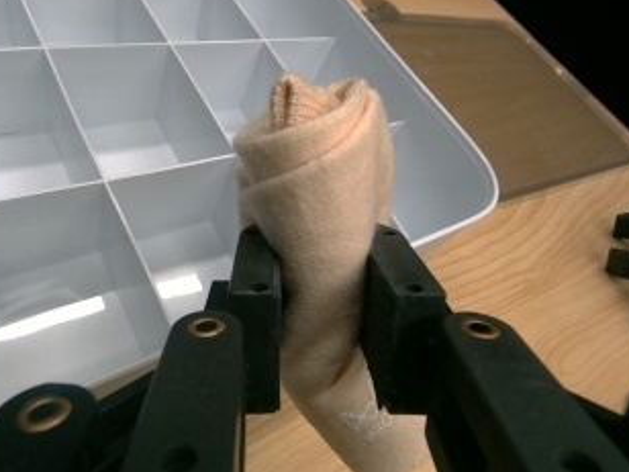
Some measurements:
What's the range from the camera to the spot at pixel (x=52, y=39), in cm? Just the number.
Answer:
26.0
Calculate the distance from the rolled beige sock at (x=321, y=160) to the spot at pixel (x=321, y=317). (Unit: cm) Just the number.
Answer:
3.2
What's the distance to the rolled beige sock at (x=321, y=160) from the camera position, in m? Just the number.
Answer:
0.081
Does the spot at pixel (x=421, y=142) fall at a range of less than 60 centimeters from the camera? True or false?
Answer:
True
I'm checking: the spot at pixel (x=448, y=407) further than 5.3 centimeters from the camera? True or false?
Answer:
True
